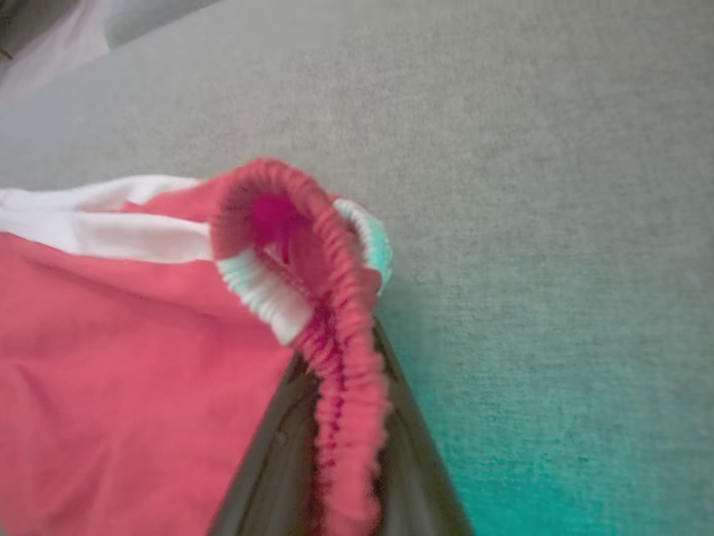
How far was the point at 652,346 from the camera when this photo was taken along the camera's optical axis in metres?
0.098

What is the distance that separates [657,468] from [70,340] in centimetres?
21.1

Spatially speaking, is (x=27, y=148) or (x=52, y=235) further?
(x=27, y=148)

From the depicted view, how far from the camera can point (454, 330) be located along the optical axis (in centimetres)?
11.5

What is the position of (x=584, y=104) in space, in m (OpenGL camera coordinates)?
(0.079, 0.057, -0.134)

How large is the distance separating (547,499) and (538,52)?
0.156 metres

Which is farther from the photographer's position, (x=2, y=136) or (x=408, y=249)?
(x=2, y=136)

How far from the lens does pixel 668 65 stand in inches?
5.17

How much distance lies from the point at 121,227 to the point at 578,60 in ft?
0.615

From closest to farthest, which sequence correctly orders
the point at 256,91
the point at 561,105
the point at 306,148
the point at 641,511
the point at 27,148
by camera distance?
the point at 641,511 → the point at 561,105 → the point at 306,148 → the point at 256,91 → the point at 27,148

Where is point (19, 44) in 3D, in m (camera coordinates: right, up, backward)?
(-1.641, 1.097, -1.708)

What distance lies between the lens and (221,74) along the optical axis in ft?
0.712

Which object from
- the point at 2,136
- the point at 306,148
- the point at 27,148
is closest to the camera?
the point at 306,148

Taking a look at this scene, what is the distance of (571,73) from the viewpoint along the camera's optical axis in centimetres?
14.1

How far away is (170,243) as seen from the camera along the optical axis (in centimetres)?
13.7

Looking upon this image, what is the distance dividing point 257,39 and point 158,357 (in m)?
0.192

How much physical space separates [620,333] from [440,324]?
48 mm

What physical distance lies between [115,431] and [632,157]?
0.200 meters

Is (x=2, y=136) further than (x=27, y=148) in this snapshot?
Yes

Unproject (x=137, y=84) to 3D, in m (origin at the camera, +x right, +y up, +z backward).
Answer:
(-0.152, 0.127, -0.254)

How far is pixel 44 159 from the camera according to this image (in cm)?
25.3

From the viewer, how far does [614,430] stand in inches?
3.69

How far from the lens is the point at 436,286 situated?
12.2 centimetres
